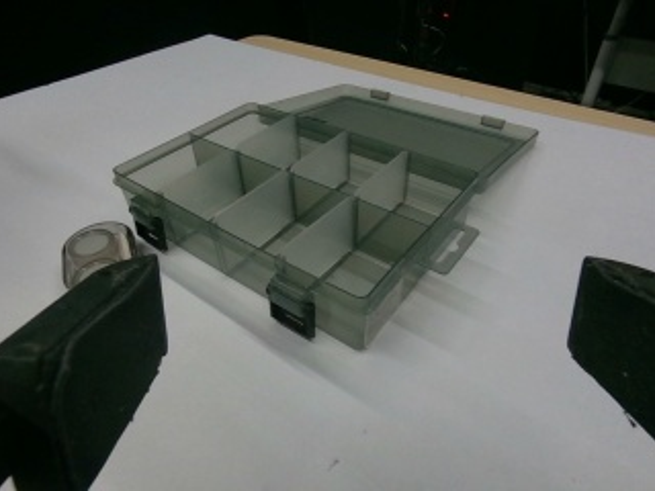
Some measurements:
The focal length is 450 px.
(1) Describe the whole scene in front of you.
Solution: An open, see-through smoky grey plastic box with dividers and black latches sits on a white tabletop, its lid folded back behind it. A small translucent greyish object lies to its left, partly behind one of my two dark gripper fingers. The background beyond the table is mostly dark.
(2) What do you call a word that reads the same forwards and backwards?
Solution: A palindrome
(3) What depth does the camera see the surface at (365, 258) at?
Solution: Approx. 27.3 centimeters
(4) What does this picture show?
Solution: It shows an open, empty, translucent grey box with compartments on a white table, with a small see-through object beside it and dark gripper fingers on both sides.
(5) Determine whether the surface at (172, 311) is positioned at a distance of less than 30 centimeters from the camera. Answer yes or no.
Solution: Yes
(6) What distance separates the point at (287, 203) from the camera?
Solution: Approx. 28.5 centimeters
